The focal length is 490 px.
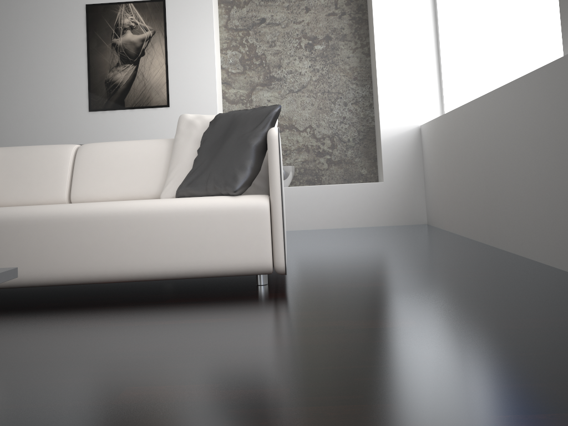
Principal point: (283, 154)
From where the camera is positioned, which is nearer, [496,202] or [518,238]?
[518,238]

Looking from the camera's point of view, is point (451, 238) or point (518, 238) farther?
point (451, 238)

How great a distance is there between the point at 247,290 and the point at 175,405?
101 centimetres

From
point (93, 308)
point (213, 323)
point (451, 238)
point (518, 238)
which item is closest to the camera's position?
point (213, 323)

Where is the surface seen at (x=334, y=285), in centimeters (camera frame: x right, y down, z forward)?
(20, 53, 197)

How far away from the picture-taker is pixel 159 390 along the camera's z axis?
103 centimetres

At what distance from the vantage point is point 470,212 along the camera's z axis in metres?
3.14

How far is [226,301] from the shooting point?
1.80m

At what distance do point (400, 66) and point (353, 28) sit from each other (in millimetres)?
650

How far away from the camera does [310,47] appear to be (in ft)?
15.4

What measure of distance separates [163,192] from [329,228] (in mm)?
2170

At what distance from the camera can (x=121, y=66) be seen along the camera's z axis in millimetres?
4473

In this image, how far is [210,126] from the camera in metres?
2.47

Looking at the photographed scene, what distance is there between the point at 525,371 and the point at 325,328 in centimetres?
54

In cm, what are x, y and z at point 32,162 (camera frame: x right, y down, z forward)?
(-134, 4, 260)

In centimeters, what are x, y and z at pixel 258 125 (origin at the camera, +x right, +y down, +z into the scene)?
(-11, -13, 216)

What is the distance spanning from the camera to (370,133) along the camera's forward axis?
15.2ft

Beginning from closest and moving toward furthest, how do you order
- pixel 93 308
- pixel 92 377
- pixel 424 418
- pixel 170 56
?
pixel 424 418 → pixel 92 377 → pixel 93 308 → pixel 170 56

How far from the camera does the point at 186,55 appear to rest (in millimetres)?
4461

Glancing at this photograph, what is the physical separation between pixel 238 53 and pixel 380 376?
4014mm

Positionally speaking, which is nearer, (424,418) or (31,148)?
(424,418)

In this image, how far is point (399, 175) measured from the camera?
14.2 feet

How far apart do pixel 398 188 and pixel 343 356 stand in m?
3.26
